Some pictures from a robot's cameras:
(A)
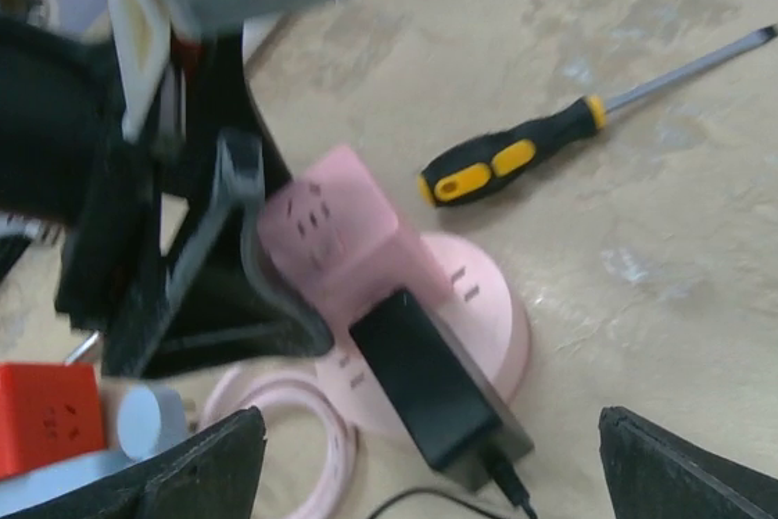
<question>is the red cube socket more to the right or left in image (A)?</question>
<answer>left</answer>
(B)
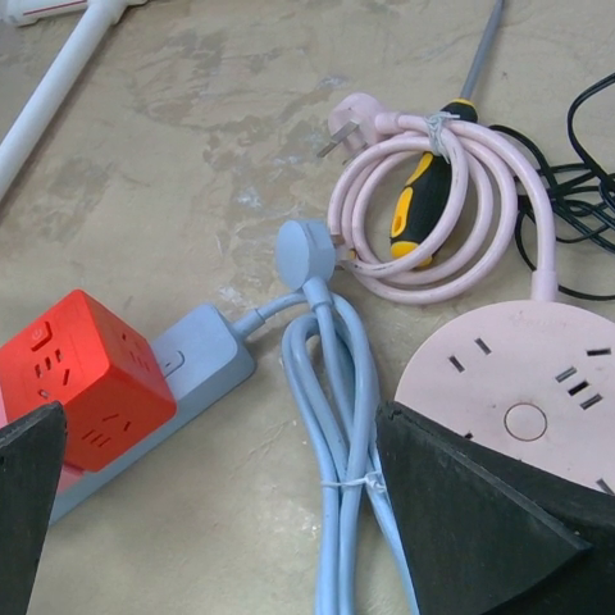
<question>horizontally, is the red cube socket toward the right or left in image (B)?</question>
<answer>left</answer>
